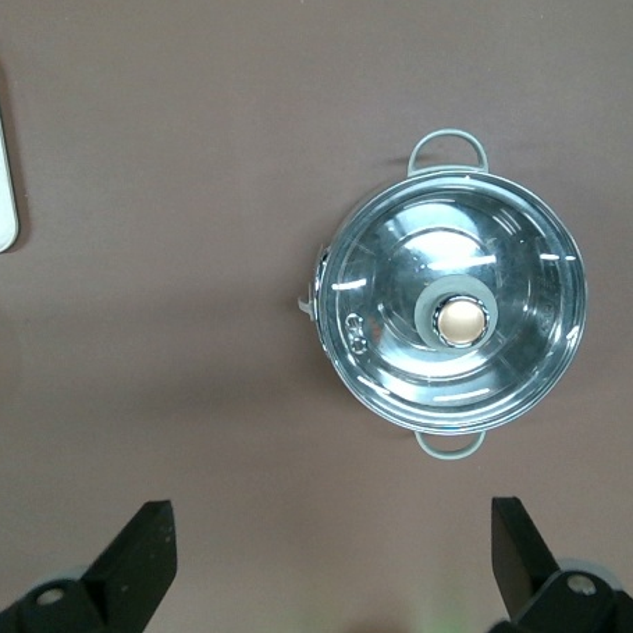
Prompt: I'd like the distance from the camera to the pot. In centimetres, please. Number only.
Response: 44.0

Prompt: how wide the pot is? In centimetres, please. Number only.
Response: 24.5

